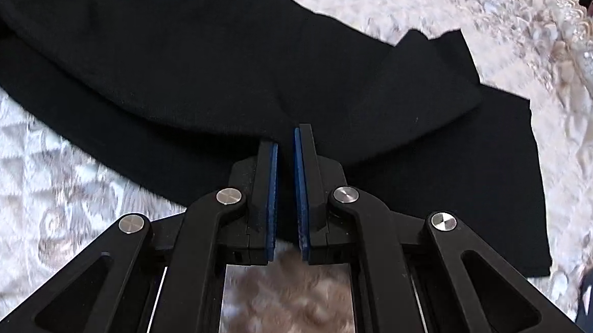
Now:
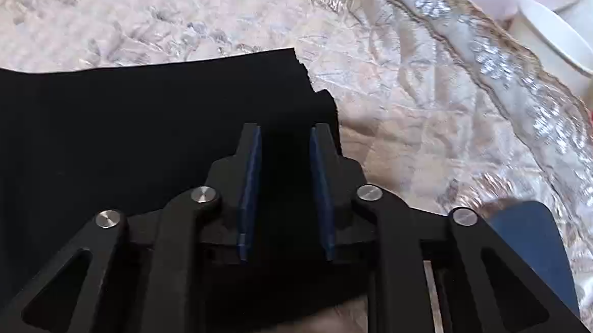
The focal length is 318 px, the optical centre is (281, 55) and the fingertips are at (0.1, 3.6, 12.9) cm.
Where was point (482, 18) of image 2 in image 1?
out of view
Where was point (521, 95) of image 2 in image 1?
out of view
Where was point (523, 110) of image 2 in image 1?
out of view
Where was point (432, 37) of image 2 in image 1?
out of view
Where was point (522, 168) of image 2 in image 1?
out of view
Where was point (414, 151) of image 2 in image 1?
[576, 203]
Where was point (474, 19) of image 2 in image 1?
out of view
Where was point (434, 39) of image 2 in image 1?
out of view
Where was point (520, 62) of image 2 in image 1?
out of view
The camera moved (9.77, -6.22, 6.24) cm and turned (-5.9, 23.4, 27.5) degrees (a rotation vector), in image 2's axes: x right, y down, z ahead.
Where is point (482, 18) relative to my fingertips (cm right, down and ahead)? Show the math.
In image 1: out of view, so can't triangulate
Depth by eye ~ 15.5 cm
Right of the camera ~ 11.6 cm
Down from the camera ~ -2.1 cm
Offset = (right, down, depth) - fingertips = (11.6, -2.1, 15.5) - (0.1, 3.6, 12.9) = (11.5, -5.7, 2.6) cm
Between the fingers? no
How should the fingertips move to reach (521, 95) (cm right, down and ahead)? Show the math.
In image 1: out of view, so can't triangulate
Depth by eye ~ 14.1 cm
Right of the camera ~ 13.7 cm
Down from the camera ~ 2.3 cm
Offset = (right, down, depth) - fingertips = (13.7, 2.3, 14.1) - (0.1, 3.6, 12.9) = (13.6, -1.3, 1.2) cm
Between the fingers? no
